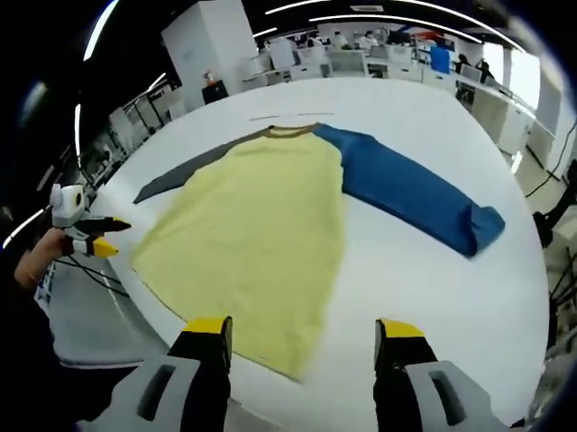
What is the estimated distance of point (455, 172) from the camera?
0.739 feet

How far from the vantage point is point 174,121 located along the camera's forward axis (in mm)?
1226

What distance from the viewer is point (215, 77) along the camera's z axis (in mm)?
1901

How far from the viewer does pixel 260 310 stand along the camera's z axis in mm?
177

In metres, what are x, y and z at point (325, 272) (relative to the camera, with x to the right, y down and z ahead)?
(0.026, 0.040, 0.185)

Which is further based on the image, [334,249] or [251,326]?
[334,249]

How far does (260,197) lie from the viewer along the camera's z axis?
0.273m

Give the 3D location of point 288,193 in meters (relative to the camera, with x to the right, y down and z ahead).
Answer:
(-0.015, -0.054, 0.263)

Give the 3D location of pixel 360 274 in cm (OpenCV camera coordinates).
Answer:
(6.0, 4.2, 17.9)

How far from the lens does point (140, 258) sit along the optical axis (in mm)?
269

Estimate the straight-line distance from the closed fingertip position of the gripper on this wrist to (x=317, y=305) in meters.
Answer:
0.042

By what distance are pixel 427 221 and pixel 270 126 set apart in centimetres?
41.5

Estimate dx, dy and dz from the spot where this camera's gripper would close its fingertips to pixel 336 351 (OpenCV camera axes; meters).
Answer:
(0.021, 0.049, 0.013)

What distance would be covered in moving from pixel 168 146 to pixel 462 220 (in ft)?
3.412

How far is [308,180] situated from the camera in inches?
10.54

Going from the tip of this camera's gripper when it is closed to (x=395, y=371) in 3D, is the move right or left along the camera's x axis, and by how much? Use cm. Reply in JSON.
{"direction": "right", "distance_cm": 2.5}

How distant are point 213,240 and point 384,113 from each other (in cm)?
47.4

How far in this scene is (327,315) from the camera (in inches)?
6.39

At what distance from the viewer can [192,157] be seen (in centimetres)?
46.3

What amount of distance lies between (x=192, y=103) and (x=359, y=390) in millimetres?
2445

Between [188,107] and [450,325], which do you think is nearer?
[450,325]

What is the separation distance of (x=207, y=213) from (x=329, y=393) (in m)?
0.292

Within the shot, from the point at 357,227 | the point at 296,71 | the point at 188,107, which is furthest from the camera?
the point at 296,71

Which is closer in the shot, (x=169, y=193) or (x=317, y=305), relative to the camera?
(x=317, y=305)

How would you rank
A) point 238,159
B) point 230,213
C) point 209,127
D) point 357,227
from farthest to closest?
1. point 209,127
2. point 238,159
3. point 230,213
4. point 357,227

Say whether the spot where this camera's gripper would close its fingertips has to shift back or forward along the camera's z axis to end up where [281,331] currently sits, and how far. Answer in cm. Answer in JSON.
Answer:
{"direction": "forward", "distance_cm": 3.2}

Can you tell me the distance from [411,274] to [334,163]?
0.180 metres
